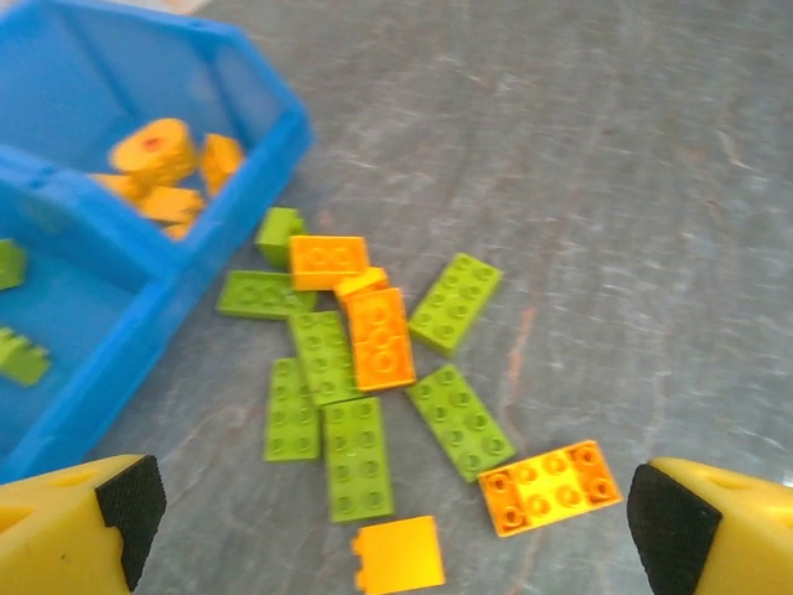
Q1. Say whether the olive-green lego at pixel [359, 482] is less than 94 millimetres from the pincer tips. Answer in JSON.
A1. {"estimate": false}

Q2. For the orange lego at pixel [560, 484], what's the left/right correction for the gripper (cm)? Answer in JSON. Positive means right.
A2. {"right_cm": 8}

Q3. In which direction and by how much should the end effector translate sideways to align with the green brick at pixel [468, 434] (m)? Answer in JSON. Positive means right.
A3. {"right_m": 0.04}

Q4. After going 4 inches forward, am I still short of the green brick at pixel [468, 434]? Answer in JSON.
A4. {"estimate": true}

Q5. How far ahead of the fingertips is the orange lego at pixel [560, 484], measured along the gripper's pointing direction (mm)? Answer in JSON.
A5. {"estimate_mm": 114}

